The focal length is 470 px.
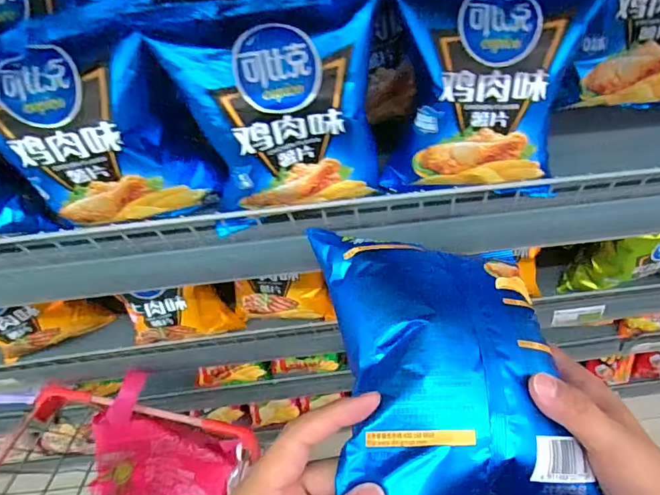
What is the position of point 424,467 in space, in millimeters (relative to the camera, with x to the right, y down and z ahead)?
(47, 109, 224)

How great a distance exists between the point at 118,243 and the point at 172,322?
0.706 feet

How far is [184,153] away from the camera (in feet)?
1.358

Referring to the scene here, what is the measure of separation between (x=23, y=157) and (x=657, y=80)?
551 millimetres

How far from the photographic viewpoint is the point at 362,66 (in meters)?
0.344

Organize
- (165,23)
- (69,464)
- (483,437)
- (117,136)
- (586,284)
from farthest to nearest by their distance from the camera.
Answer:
(69,464) → (586,284) → (117,136) → (165,23) → (483,437)

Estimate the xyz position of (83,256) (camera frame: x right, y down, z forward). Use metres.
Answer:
(-0.230, 0.010, 0.475)

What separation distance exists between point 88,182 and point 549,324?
649 millimetres

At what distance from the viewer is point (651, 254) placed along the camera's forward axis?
579 mm

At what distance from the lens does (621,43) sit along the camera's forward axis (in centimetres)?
41.6

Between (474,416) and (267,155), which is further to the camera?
(267,155)

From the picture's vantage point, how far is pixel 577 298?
69.5cm

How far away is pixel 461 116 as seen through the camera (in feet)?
1.178

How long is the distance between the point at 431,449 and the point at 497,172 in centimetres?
26.0

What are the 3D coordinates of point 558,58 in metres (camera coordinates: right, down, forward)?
(0.165, -0.136, 0.334)

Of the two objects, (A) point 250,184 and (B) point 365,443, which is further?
(A) point 250,184

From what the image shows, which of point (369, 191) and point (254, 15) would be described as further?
point (369, 191)

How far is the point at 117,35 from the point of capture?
1.116 ft

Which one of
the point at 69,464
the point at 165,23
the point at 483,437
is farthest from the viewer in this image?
the point at 69,464

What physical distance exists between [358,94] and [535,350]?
8.51 inches

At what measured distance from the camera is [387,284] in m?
0.266

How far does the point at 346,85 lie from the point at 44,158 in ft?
0.745

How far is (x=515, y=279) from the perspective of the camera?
0.303 metres
